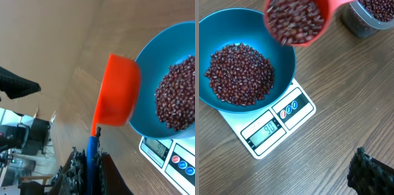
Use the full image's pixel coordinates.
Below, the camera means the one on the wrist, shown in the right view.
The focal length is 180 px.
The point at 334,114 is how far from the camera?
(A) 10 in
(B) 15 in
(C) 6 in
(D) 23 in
B
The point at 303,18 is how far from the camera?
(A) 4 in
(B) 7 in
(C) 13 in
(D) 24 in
B
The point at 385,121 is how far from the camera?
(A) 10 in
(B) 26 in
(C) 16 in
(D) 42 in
C
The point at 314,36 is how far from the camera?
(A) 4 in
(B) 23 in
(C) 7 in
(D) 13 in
C
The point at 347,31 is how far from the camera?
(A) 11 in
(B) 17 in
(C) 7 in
B
